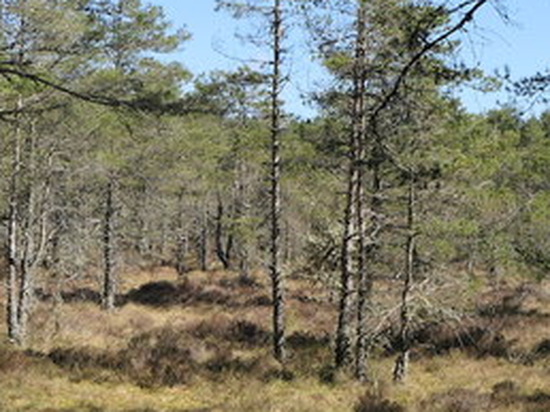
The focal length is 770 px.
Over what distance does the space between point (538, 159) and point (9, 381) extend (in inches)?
722

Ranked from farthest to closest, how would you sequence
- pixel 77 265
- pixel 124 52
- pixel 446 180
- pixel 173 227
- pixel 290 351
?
pixel 173 227 > pixel 77 265 > pixel 290 351 > pixel 446 180 > pixel 124 52

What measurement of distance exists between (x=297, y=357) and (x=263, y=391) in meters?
4.00

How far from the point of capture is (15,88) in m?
21.7

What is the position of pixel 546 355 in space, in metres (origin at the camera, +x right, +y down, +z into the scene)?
(8.23, 4.51, 22.63)

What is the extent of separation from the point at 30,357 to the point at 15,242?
31.9 ft

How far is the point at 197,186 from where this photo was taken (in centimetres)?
4277

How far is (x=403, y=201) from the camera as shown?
61.5 feet

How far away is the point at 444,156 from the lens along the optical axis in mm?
17579

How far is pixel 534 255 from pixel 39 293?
2583 cm

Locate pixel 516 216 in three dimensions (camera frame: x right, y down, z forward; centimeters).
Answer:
(739, 33, 2286)

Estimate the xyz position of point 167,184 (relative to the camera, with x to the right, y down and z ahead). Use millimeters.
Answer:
(-5206, -1070, 39344)

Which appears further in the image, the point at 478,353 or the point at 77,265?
the point at 77,265

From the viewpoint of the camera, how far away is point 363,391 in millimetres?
16777

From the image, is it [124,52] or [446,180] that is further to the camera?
[446,180]

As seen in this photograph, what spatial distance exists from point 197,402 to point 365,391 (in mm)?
3553

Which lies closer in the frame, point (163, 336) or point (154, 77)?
point (154, 77)

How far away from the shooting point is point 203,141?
39767 mm

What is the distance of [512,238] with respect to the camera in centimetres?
2073

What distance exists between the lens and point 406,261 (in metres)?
18.2

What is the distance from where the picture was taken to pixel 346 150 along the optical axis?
19.6 metres

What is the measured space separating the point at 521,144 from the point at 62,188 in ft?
94.6

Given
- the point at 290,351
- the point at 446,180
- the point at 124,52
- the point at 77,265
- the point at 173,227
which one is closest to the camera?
the point at 124,52
